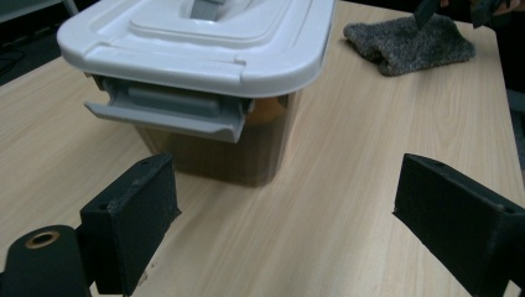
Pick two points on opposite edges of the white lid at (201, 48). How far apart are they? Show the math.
Physical size: about 15.4 cm
Endpoints: (61, 48), (325, 48)
Size in pixels = 325 - 61 = 264 px
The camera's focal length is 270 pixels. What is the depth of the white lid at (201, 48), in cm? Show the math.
Depth = focal length * physical size / size in pixels = 270 * 15.4 / 264 = 15.8 cm
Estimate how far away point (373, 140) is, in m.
0.291
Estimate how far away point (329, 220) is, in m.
0.228
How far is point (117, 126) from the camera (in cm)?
30.2
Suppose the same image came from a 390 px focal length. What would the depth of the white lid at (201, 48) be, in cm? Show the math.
Depth = focal length * physical size / size in pixels = 390 * 15.4 / 264 = 22.8 cm
